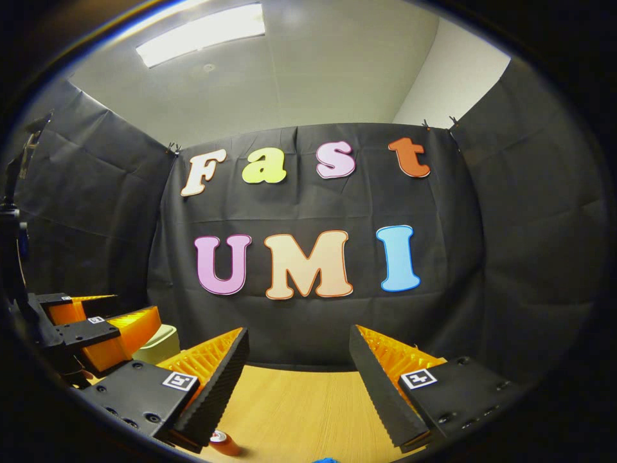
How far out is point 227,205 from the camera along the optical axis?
98.5 centimetres

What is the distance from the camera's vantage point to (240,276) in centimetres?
86.8

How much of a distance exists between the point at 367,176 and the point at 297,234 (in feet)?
1.53

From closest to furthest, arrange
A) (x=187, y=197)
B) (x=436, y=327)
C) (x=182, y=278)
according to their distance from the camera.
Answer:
1. (x=436, y=327)
2. (x=182, y=278)
3. (x=187, y=197)

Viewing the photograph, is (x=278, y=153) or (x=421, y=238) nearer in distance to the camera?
(x=421, y=238)

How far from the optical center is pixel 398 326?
2.442 ft

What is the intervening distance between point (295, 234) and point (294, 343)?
0.54 metres

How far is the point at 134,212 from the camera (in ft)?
2.85

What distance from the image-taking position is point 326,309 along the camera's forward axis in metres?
0.80

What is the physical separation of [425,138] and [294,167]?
84.0cm

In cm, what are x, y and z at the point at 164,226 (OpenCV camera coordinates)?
(-81.5, -5.4, 100.9)

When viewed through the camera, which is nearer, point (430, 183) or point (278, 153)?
point (430, 183)

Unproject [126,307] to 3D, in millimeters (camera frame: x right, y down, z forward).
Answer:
(-947, 421, 718)

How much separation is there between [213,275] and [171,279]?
0.29 metres

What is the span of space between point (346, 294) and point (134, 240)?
1.12 meters

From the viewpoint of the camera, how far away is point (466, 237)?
809mm

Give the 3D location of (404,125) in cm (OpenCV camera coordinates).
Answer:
(61.7, -78.6, 109.8)

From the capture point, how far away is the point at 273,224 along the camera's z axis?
3.056 feet

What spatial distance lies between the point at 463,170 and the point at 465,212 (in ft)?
1.06

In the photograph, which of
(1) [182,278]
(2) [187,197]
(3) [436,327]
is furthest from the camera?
(2) [187,197]

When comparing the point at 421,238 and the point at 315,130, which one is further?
the point at 315,130

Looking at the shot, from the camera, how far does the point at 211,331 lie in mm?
813

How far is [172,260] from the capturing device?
3.059ft
